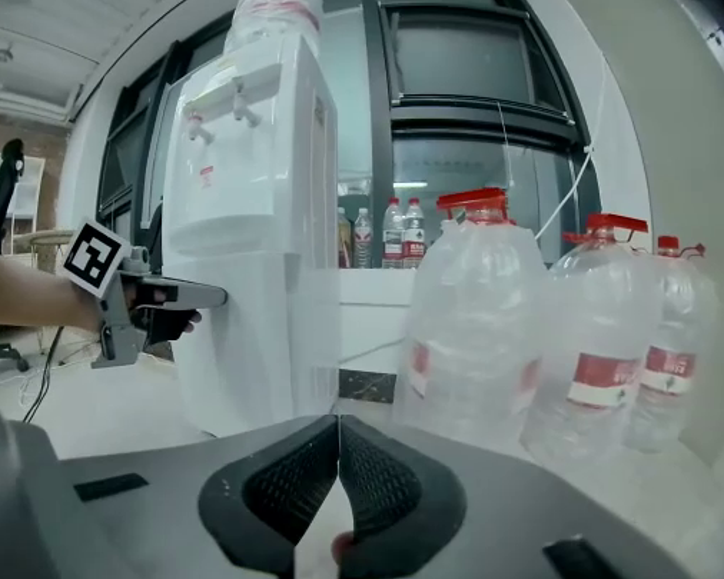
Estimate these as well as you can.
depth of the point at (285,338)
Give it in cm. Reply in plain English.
The point at (285,338) lies at roughly 30.3 cm from the camera.
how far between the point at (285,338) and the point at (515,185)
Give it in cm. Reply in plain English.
As the crow flies, the point at (285,338) to the point at (515,185) is 114.9 cm.
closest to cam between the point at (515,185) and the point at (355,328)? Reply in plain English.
Of the two, the point at (515,185) and the point at (355,328), the one nearest the camera is the point at (355,328).
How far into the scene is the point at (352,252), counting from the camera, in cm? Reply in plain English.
The point at (352,252) lies at roughly 78.0 cm from the camera.
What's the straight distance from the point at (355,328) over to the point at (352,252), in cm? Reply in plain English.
The 3D distance between the point at (355,328) and the point at (352,252) comes to 31.4 cm.
